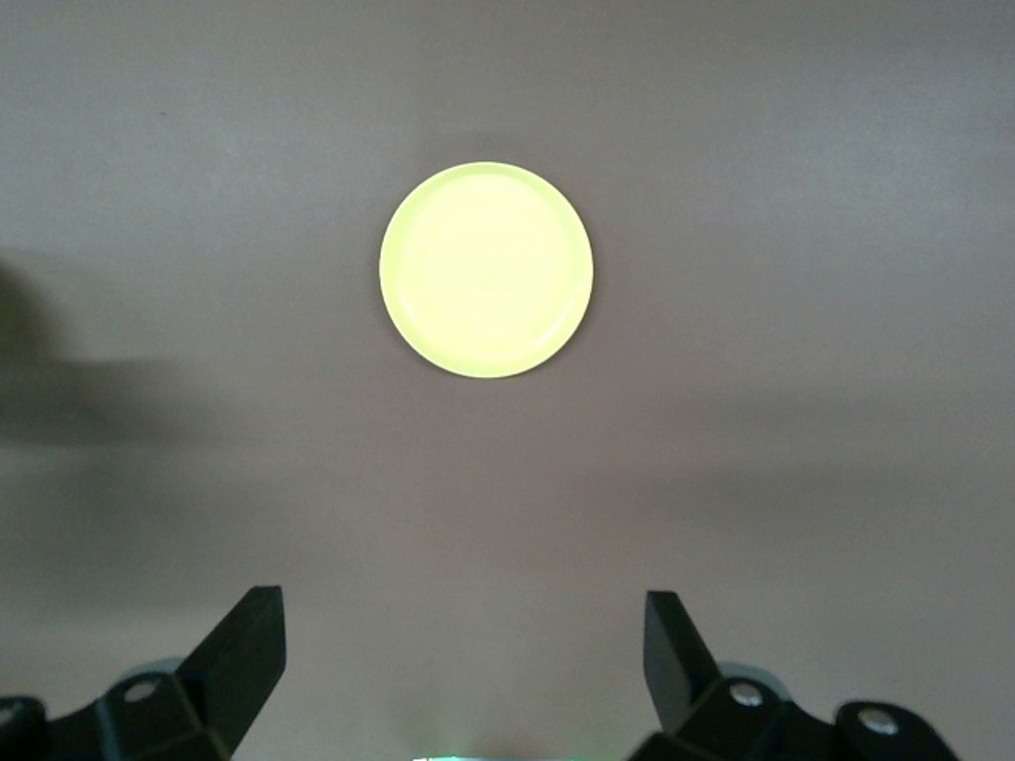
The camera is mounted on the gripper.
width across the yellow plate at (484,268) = 19 centimeters
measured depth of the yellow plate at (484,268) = 54 centimeters
